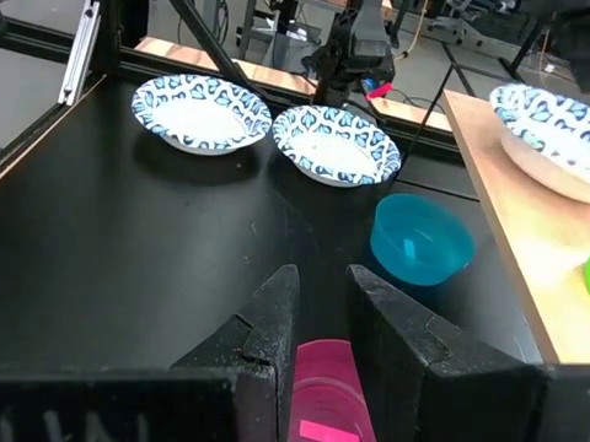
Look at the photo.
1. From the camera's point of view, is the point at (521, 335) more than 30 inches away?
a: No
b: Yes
a: No
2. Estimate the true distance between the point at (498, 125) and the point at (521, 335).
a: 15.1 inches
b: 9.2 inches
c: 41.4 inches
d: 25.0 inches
b: 9.2 inches
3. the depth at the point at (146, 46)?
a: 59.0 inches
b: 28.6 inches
b: 28.6 inches
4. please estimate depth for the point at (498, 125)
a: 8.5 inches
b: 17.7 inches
b: 17.7 inches
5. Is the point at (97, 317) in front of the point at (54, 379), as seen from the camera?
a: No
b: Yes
a: No
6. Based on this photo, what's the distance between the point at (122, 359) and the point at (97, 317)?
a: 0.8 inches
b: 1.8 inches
b: 1.8 inches
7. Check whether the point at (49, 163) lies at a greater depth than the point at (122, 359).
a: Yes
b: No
a: Yes
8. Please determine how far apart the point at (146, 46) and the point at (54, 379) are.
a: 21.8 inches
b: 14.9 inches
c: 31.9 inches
c: 31.9 inches
